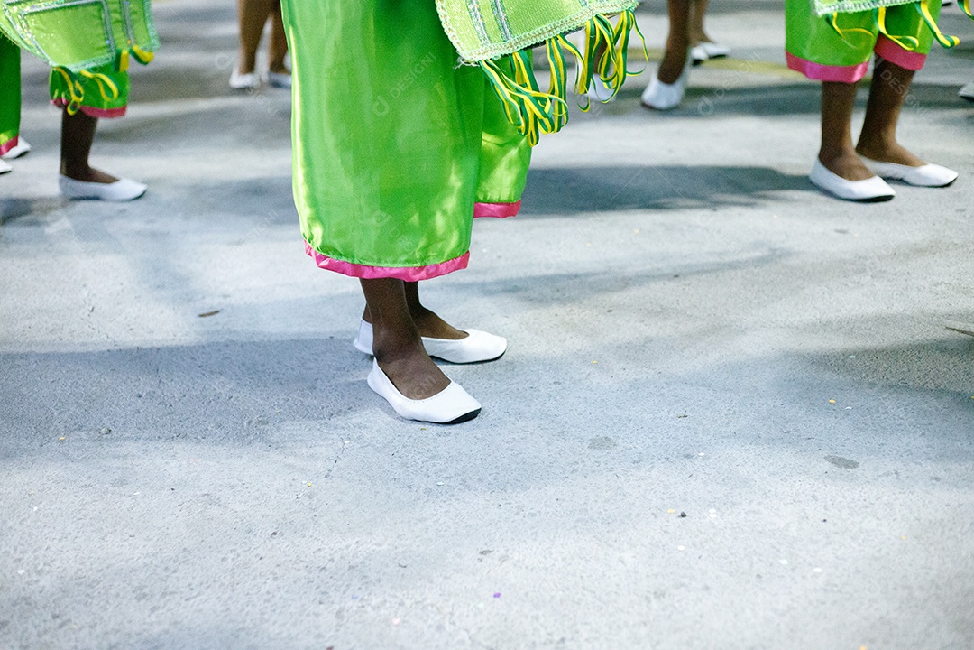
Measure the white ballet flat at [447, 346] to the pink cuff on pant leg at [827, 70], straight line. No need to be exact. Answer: Straight line: 1.1 metres.
